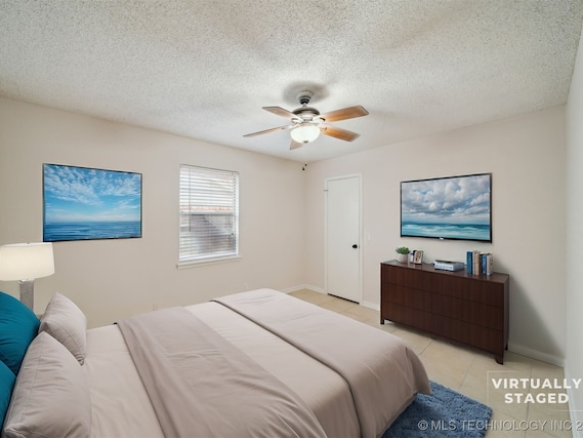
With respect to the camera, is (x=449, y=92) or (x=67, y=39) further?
(x=449, y=92)

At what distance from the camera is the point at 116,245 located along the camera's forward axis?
2.92 m

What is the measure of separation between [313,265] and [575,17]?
421cm

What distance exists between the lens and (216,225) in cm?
390

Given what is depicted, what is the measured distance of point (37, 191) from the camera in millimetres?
2435

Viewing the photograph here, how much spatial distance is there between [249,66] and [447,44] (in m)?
1.28

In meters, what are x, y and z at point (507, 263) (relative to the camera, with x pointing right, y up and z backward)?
(2.30, -0.47, -2.97)

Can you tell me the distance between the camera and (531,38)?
1.66 m

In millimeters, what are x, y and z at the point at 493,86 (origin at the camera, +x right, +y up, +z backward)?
(1638, 1080, -2256)

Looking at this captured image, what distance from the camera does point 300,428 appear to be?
111 centimetres

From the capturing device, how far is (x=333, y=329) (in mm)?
1954

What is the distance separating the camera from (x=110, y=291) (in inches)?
113

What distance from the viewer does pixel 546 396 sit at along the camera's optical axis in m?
2.22

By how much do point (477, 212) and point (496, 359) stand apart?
59.4 inches

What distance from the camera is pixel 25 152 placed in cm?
238

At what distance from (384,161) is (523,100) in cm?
164

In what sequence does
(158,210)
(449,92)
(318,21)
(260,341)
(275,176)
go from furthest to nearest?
1. (275,176)
2. (158,210)
3. (449,92)
4. (260,341)
5. (318,21)

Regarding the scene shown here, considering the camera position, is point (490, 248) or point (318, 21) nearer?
point (318, 21)

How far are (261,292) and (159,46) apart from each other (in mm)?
2237

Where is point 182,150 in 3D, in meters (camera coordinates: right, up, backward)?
(-1.46, 0.92, -3.46)

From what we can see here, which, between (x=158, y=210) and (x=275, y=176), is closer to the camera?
(x=158, y=210)

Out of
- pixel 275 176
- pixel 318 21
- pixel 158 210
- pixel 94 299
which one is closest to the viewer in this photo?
pixel 318 21

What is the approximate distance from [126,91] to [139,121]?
72cm
